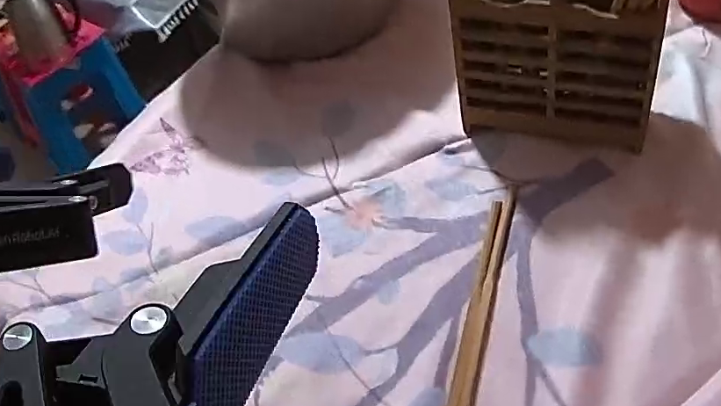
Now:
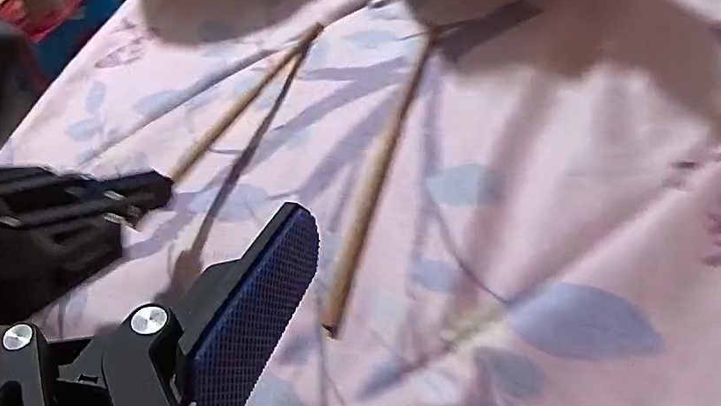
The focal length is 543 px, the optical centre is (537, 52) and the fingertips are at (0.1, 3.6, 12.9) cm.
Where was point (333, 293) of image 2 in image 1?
out of view
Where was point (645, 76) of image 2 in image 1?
[716, 240]
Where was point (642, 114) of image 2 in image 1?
[716, 277]
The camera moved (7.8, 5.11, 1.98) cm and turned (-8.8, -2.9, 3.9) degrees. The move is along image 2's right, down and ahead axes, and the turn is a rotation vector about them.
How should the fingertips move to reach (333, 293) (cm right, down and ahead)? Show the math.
Match in image 1: out of view, so can't triangulate
Depth ≈ 22.9 cm
Right of the camera ≈ -9.8 cm
Down from the camera ≈ 11.6 cm
Offset = (right, down, depth) - fingertips = (-9.8, 11.6, 22.9) - (0.1, 3.6, 12.9) = (-9.9, 8.0, 10.0) cm
Would the fingertips close on that exact spot? no
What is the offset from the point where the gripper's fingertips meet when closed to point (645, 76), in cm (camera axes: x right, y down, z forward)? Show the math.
Match in image 1: (716, 240)
Lens distortion: too large to triangulate
Depth ≈ 31.9 cm
Right of the camera ≈ 6.5 cm
Down from the camera ≈ 1.4 cm
Offset = (right, down, depth) - fingertips = (6.5, 1.4, 31.9) - (0.1, 3.6, 12.9) = (6.4, -2.2, 19.0) cm
Would the fingertips close on that exact spot? no
